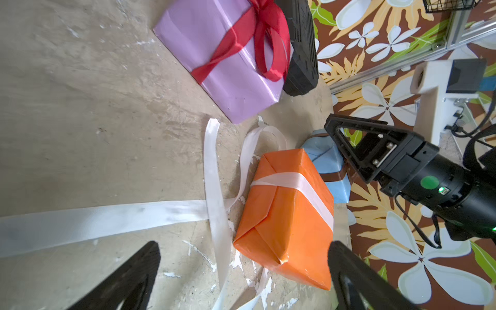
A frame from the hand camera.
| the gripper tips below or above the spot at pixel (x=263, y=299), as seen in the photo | Above. |
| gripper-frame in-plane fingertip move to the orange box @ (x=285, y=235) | Right 3.9 cm / down 6.3 cm. |
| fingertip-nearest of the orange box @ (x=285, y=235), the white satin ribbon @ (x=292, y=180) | The orange box. |
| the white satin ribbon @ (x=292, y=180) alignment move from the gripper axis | Right 5.5 cm / down 3.6 cm. |
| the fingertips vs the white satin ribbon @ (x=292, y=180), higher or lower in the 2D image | Lower. |
